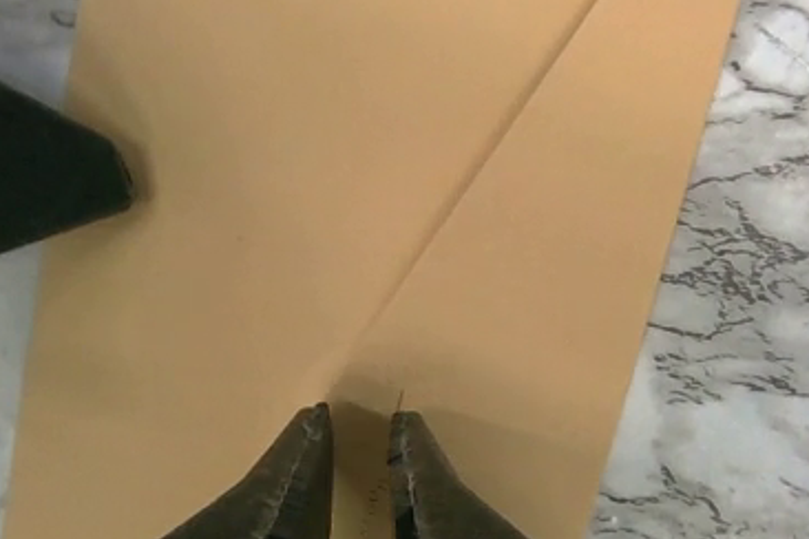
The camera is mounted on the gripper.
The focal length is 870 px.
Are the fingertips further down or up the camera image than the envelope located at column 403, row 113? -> down
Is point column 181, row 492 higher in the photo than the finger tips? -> no
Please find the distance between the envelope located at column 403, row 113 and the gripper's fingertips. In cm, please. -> 5.5
